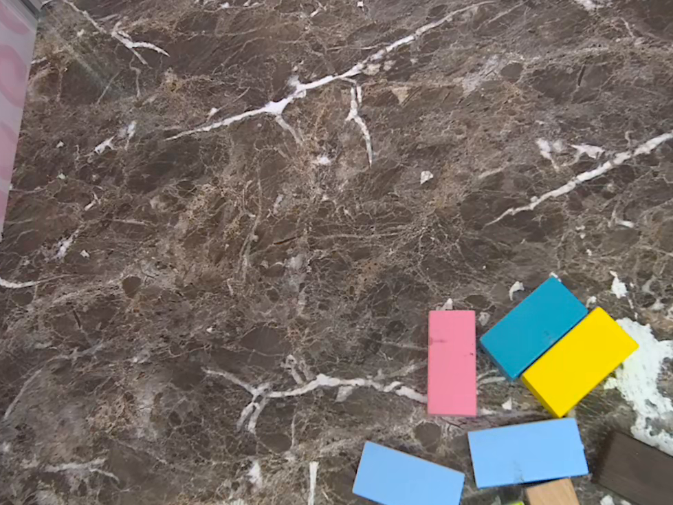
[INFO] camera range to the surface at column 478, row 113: 35.0 cm
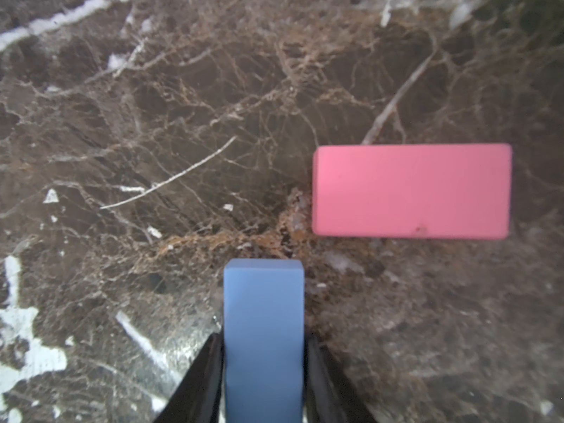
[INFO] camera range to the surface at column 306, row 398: 9.0 cm
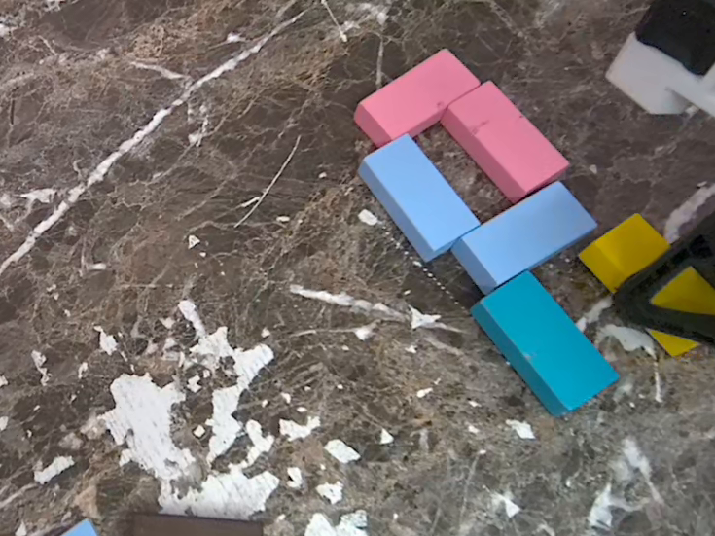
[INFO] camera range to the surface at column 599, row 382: 36.0 cm
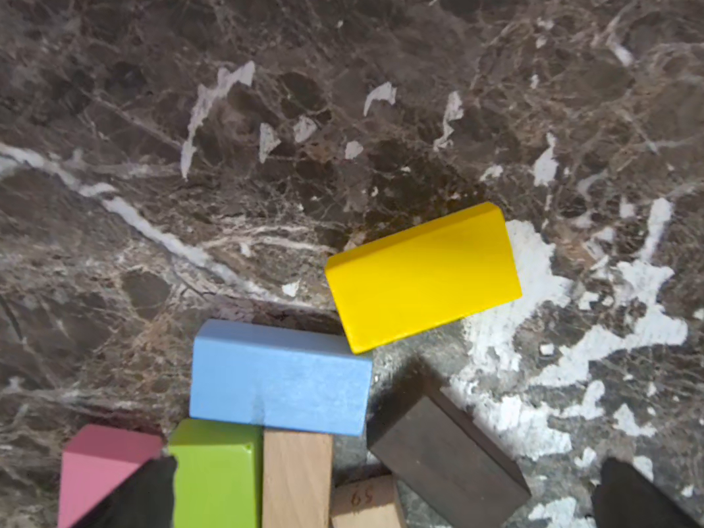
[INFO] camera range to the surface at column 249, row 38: 14.1 cm
